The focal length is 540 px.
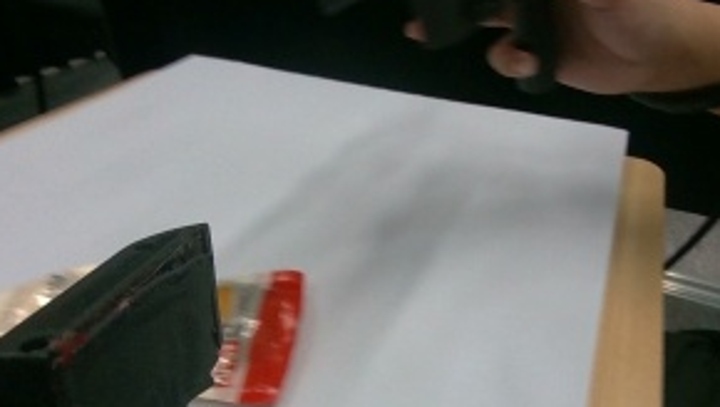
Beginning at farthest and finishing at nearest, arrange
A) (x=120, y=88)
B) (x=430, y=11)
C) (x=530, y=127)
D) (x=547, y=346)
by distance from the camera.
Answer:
(x=120, y=88) > (x=530, y=127) > (x=547, y=346) > (x=430, y=11)

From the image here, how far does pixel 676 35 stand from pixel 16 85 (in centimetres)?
256.5

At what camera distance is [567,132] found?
0.497m

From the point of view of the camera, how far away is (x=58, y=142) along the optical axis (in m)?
0.494

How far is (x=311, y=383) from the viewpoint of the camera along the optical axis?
0.267 meters

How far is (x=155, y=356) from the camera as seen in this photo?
2.72 inches

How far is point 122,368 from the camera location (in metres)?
0.063

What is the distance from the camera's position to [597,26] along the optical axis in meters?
0.295

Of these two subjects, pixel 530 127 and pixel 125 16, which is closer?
pixel 530 127

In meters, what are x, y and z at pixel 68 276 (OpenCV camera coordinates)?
(-0.163, 0.042, 0.322)

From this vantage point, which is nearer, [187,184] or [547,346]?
[547,346]

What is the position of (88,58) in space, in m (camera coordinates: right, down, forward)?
(-1.185, -0.635, 2.555)

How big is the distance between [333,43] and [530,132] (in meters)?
0.917

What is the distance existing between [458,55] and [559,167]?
81.6cm

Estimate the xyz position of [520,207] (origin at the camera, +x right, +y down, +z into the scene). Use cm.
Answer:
(12.1, 0.3, 39.5)

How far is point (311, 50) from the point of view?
4.502 feet

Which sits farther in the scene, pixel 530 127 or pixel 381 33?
pixel 381 33

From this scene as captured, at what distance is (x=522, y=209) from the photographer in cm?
39.1

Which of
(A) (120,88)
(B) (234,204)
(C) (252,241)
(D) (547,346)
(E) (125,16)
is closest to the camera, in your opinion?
(D) (547,346)

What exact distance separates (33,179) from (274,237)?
0.207 m

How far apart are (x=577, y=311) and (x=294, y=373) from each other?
0.163 m

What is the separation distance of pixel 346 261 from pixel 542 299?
124mm

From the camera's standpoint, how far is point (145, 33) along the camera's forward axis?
1.526 m
